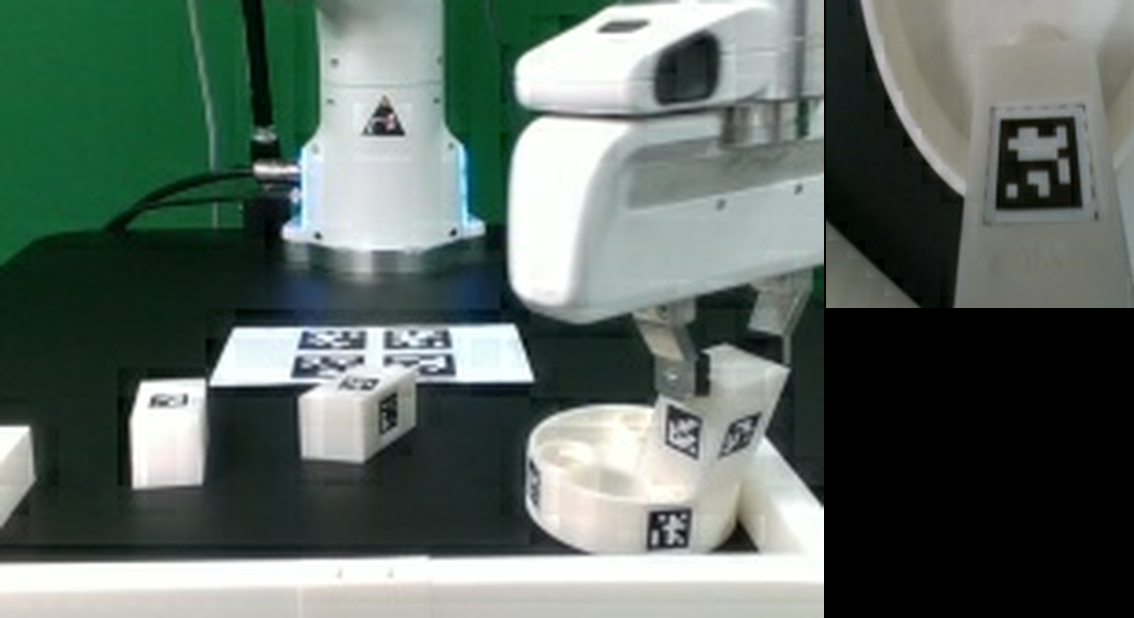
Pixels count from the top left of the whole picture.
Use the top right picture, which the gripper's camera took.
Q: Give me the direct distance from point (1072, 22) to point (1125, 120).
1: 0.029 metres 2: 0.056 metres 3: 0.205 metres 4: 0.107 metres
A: 1
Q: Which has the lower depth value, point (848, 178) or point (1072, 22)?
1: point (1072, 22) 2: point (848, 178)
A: 1
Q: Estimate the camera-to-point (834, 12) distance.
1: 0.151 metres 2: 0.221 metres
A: 1
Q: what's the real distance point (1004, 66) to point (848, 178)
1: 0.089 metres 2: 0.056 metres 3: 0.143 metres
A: 1
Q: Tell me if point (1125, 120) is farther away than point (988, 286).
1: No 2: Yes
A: 2
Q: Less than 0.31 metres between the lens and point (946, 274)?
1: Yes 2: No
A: 1
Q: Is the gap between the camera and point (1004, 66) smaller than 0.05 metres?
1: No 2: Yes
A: 1
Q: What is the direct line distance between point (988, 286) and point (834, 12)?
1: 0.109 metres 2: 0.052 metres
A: 1
